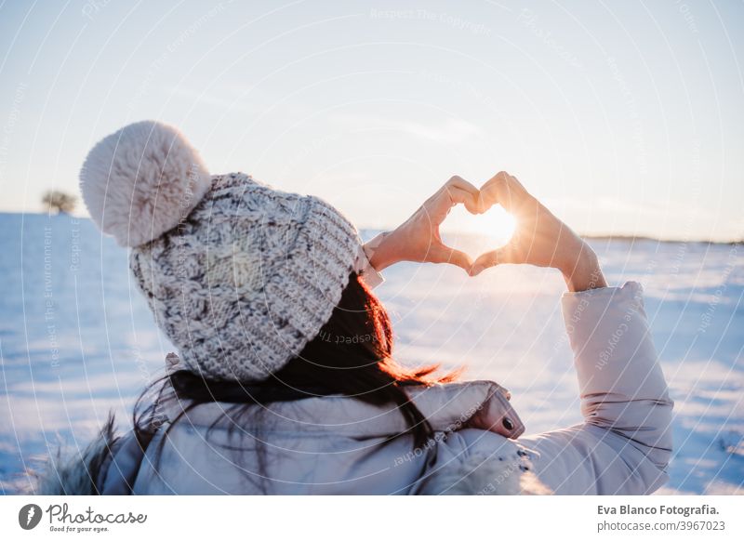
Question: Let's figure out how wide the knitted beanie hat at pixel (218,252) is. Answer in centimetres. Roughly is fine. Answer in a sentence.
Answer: From the image, the width of the knitted beanie hat at pixel (218,252) is estimated at 19 centimetres.

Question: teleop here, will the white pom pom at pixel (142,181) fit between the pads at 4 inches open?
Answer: no

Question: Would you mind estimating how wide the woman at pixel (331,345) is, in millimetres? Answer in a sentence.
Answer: The width of the woman at pixel (331,345) is 367 millimetres.

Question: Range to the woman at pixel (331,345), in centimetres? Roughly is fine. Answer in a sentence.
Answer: The woman at pixel (331,345) lies at roughly 106 centimetres from the camera.

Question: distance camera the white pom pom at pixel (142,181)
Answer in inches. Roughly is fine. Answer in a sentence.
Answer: The distance between the lens and the white pom pom at pixel (142,181) is 40 inches.

